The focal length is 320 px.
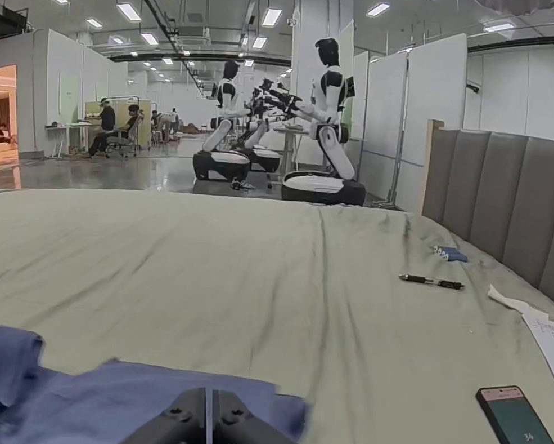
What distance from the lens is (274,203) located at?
1.091 metres

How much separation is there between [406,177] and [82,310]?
3.389 metres

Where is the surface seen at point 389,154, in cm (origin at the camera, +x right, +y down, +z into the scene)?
(132.4, -79.3, 360.6)

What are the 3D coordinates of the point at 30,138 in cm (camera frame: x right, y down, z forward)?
(-537.6, -209.1, 559.6)

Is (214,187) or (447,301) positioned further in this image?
(214,187)

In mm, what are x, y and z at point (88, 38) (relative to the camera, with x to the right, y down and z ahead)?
(-4459, -4898, 6398)

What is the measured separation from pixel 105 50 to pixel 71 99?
1.553m

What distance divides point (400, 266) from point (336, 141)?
2.185 m

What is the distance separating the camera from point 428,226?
1.035m

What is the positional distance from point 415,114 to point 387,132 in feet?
1.976

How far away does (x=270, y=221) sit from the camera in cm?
86.6

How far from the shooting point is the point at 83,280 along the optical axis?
416 millimetres

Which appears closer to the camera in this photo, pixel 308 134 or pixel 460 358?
pixel 460 358

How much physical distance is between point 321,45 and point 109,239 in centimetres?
257.7

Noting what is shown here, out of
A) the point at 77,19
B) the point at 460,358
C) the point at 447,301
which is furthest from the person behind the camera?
the point at 77,19

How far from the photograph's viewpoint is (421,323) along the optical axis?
438 mm

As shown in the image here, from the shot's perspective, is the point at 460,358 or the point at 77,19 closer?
the point at 460,358

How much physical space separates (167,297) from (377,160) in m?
3.877

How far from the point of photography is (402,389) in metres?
0.303

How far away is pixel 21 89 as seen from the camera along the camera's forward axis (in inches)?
205.42

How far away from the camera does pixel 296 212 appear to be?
1.003 m

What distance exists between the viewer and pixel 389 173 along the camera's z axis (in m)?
3.602

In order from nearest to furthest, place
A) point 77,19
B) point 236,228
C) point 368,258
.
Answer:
point 368,258 → point 236,228 → point 77,19
